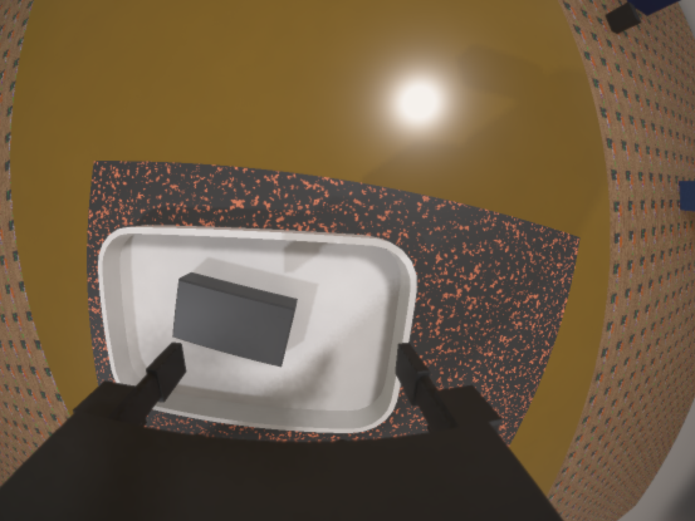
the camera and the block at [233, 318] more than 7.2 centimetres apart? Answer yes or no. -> Yes
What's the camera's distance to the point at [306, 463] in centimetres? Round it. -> Looks like 5 centimetres.
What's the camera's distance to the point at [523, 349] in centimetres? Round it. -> It's 23 centimetres away.
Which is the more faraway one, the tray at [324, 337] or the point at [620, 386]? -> The point at [620, 386] sits farther back.
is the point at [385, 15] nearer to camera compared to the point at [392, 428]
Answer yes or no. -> Yes
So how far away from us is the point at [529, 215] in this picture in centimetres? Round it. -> I'd estimate 22 centimetres.
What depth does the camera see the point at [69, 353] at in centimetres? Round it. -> Its depth is about 19 centimetres.
